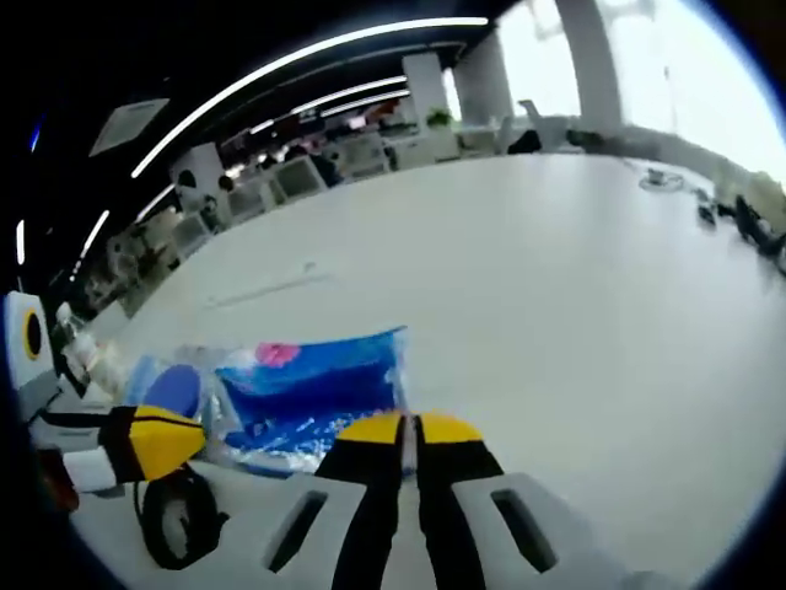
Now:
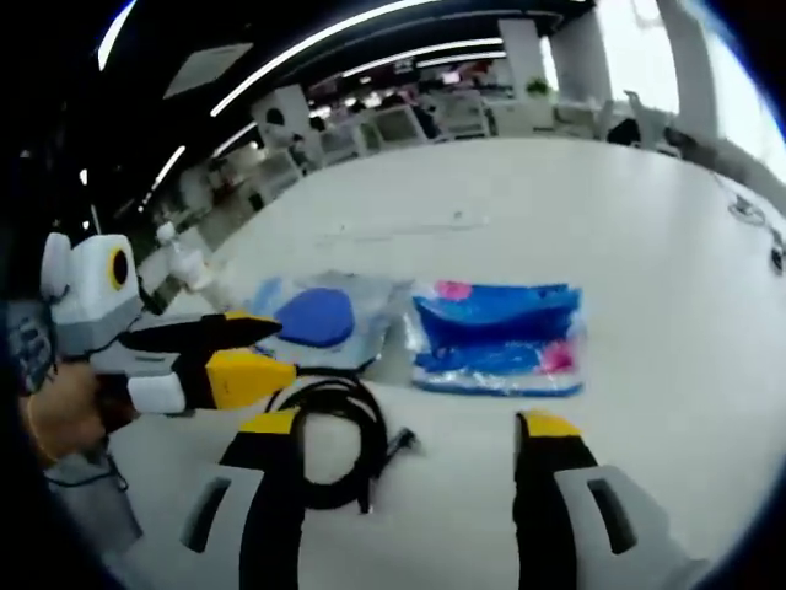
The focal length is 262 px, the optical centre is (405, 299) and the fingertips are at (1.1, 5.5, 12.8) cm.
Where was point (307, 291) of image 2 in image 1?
[170, 369]
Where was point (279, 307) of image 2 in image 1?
[149, 387]
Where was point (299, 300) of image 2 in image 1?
[163, 378]
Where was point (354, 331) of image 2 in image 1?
[198, 409]
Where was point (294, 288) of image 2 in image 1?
[160, 366]
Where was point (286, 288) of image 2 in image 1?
[155, 366]
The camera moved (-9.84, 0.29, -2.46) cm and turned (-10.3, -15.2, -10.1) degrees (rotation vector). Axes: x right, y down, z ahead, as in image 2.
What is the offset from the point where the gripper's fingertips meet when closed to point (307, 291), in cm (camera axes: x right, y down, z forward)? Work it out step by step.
Match in image 1: (170, 369)
Lens distortion: too large to triangulate
Depth by eye ≈ 29.6 cm
Right of the camera ≈ -11.6 cm
Down from the camera ≈ -0.9 cm
From the fingertips = (right, down, depth) − fingertips = (-11.6, -0.9, 29.6) − (1.1, 5.5, 12.8) = (-12.7, -6.4, 16.8) cm
Is that point where the fingertips would close? no
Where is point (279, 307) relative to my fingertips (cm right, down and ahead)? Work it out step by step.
Match in image 1: (149, 387)
Lens distortion: too large to triangulate
Depth by eye ≈ 29.5 cm
Right of the camera ≈ -15.5 cm
Down from the camera ≈ 1.0 cm
From the fingertips = (right, down, depth) − fingertips = (-15.5, 1.0, 29.5) − (1.1, 5.5, 12.8) = (-16.6, -4.5, 16.7) cm
Is that point where the fingertips would close? no
